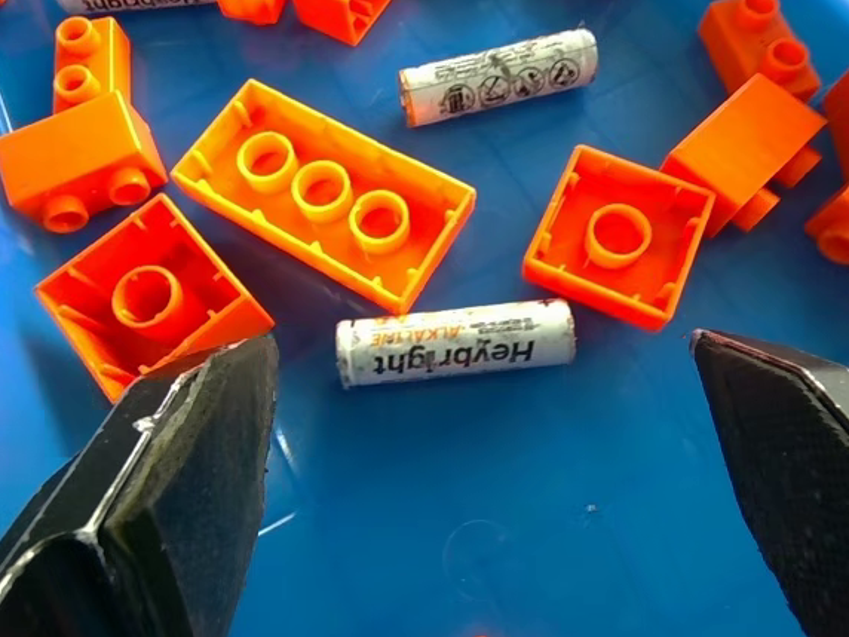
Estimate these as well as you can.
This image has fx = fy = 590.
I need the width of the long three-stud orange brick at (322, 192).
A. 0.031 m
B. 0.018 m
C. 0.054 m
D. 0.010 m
A
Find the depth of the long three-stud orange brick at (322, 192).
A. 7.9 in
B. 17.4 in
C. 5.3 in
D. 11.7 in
C
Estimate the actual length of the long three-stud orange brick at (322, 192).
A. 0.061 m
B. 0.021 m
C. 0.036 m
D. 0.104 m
A
